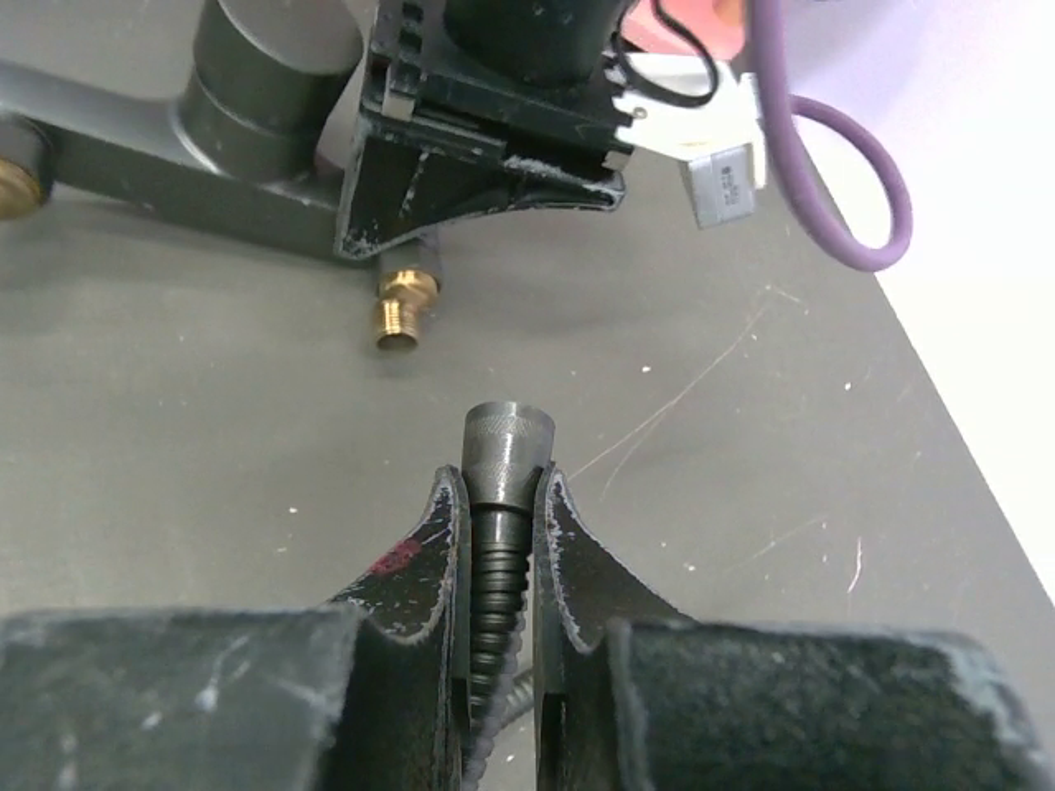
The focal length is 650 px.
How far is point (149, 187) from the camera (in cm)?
24.2
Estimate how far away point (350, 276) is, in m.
0.306
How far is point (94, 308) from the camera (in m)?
0.247
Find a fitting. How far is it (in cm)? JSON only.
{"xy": [407, 292], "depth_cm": 26.7}
